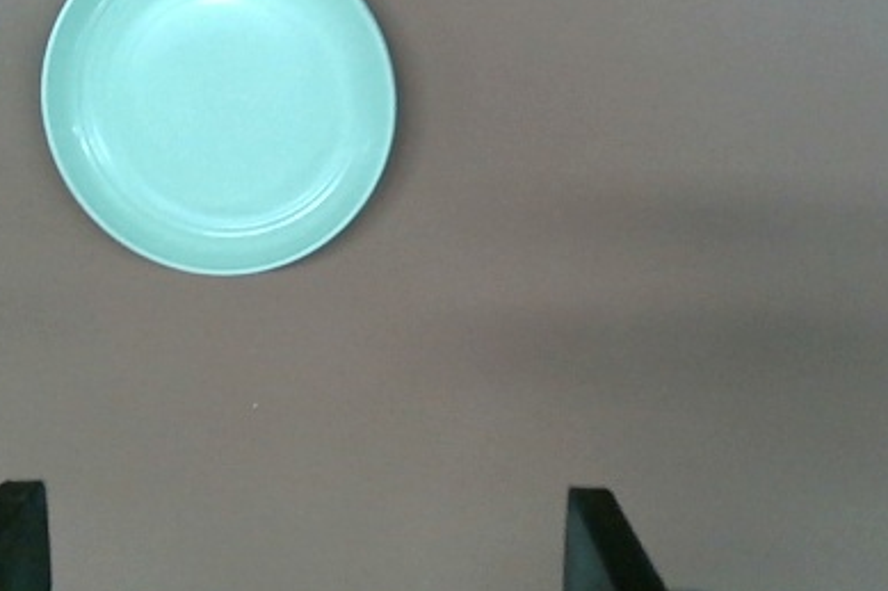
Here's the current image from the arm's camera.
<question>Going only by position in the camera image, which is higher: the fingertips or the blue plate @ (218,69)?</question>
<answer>In the camera image, the blue plate @ (218,69) appears higher than the fingertips.</answer>
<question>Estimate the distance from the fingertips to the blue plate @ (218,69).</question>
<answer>About 37.5 centimeters straight-line.</answer>
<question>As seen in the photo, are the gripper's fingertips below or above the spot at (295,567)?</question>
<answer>The gripper's fingertips appear above the spot at (295,567) in the photo.</answer>
